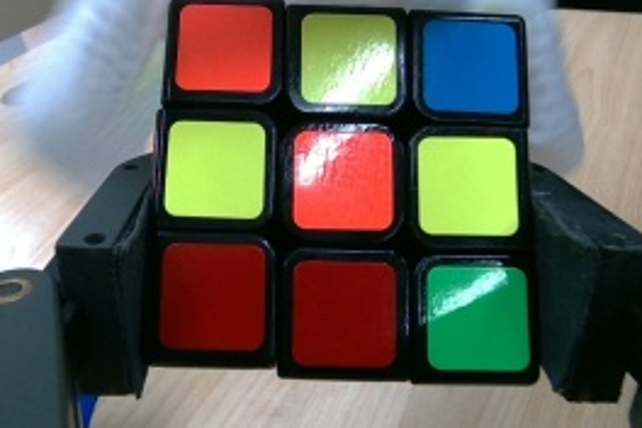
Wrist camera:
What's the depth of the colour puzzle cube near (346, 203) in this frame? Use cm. 8.0 centimeters
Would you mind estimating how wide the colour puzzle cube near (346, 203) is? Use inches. 2.3 inches
